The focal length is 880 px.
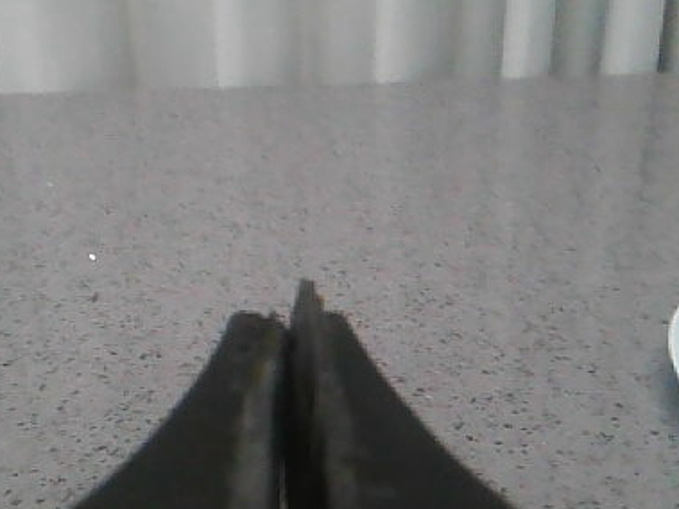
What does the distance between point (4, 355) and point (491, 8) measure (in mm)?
499

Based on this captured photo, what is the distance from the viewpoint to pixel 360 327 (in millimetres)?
412

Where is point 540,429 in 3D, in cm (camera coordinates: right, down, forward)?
(7.7, 6.7, 35.4)

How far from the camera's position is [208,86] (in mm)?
725

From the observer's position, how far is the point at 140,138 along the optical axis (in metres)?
0.615

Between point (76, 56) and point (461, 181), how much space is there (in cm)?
34.3

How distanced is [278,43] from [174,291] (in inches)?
13.31

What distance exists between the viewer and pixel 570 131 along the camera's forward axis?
2.086ft

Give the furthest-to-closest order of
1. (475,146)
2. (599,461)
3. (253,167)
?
(475,146) > (253,167) > (599,461)

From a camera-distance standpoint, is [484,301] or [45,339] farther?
[484,301]

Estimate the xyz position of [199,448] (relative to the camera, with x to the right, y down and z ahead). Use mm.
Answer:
(-13, 18, 83)

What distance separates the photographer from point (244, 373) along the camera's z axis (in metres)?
0.100

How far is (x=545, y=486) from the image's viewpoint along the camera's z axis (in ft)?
1.075

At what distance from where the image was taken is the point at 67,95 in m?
0.700

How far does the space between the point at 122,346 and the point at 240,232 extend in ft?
0.393

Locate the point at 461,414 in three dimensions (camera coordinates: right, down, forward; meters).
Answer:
(0.048, 0.063, 0.360)

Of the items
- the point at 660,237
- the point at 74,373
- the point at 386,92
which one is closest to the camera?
the point at 74,373

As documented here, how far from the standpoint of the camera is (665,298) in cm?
43.8

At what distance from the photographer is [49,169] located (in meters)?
0.566

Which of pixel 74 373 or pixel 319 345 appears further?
pixel 74 373

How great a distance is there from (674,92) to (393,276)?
0.379 m

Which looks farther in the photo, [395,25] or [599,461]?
[395,25]

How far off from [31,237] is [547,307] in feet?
0.914
